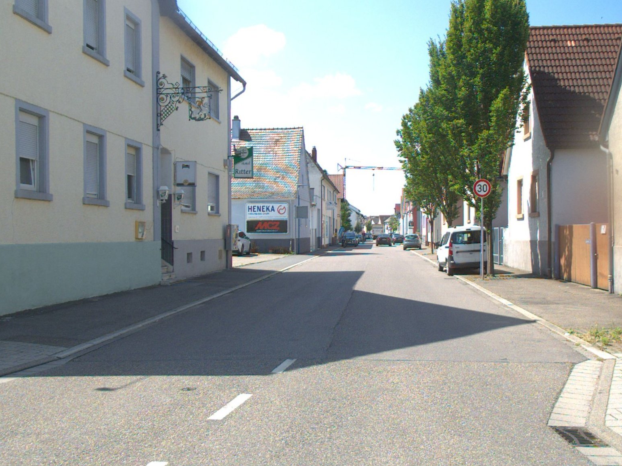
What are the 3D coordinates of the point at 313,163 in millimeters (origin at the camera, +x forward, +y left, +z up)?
(64922, -300, 6645)

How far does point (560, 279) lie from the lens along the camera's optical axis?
20.0 m

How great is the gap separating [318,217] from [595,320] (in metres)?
53.3

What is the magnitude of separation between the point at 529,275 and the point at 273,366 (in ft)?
54.3

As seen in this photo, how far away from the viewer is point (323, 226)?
2721 inches

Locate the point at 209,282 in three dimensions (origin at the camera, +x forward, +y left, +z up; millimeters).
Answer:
(20923, 3233, -1508)

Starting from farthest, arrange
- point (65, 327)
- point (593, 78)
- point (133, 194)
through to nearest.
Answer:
point (593, 78)
point (133, 194)
point (65, 327)

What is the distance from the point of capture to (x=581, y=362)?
7.84 m

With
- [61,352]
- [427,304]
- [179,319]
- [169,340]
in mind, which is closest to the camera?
[61,352]

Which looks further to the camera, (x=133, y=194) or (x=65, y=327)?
(x=133, y=194)

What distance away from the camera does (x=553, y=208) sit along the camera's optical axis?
2140 centimetres

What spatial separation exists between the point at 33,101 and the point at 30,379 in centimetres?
740

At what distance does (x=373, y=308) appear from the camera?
13.5 meters

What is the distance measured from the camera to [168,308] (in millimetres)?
14054

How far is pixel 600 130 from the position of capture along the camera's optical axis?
53.7 ft

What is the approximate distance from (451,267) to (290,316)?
1370cm

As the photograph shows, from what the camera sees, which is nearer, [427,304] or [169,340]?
[169,340]

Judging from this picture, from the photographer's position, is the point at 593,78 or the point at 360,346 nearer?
the point at 360,346

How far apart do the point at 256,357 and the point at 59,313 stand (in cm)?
609

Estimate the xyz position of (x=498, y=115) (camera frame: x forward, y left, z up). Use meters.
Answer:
(20.37, -5.90, 3.54)

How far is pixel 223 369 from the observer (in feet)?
25.0

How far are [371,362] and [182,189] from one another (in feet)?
48.0

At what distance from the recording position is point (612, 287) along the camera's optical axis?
15872 mm
